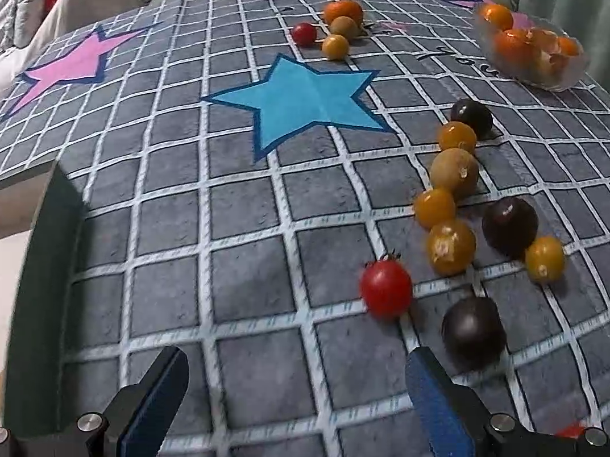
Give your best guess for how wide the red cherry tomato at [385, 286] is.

1.9 cm.

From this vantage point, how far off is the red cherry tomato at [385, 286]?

12.4 cm.

